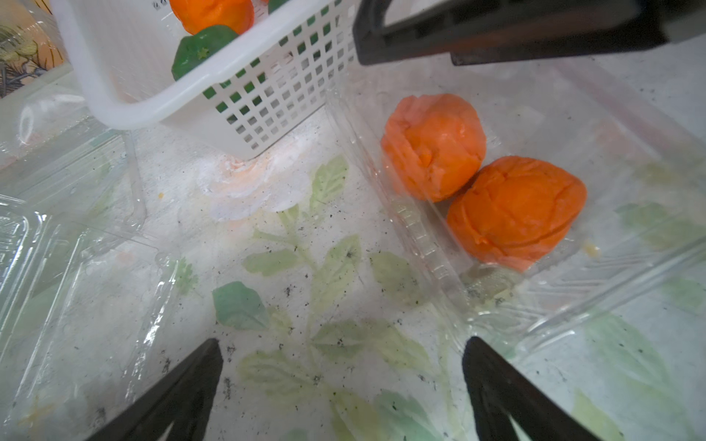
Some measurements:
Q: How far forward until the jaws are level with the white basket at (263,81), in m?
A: About 0.111 m, forward only.
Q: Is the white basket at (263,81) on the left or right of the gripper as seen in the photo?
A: Left, judging by the image.
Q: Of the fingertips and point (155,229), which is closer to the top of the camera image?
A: Point (155,229) is closer to the top edge than the fingertips.
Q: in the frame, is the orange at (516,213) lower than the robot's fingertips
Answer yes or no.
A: No.
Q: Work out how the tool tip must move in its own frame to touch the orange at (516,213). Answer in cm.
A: In gripper coordinates, the offset from the fingertips to the orange at (516,213) is 9.2 cm to the right, 2.8 cm up and 5.6 cm forward.
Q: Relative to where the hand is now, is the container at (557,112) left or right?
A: I'm going with right.
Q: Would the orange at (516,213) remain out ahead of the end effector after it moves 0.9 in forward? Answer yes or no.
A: Yes.
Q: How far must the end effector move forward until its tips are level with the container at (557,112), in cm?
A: Close to 13.7 cm.
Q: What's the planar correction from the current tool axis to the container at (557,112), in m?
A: The gripper should go 0.161 m to the right and 0.067 m up.
